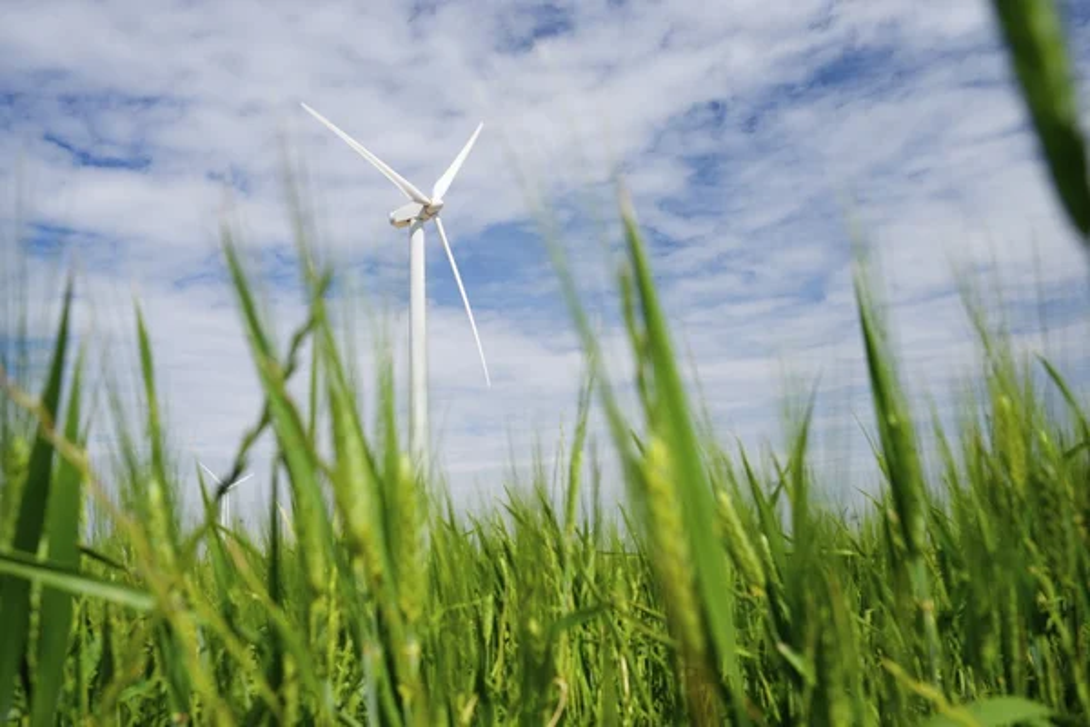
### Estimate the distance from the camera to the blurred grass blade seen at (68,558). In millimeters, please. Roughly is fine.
Looks like 581 millimeters.

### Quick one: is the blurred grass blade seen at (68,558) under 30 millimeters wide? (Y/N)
Y

